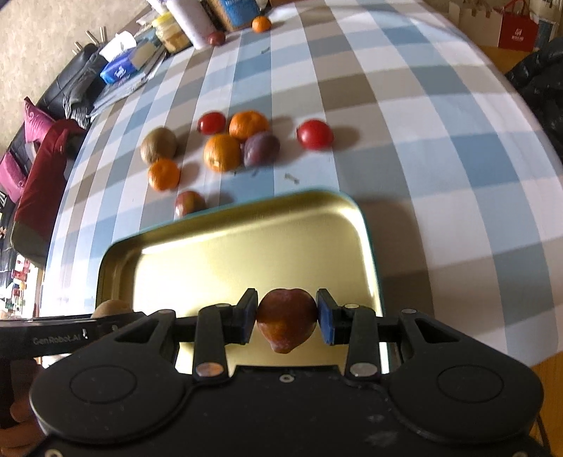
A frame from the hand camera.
Operator: how far away is the surface at (172,20) from the camera in this shot
Robot: 42cm
Operator: Estimate how far from the lens the surface at (340,327) is.
Robot: 9cm
Operator: Give the 3D distance separating the surface at (335,295) and the surface at (340,327).
Robot: 11cm
Operator: What's the range from the camera to the surface at (329,264)?
Robot: 21cm
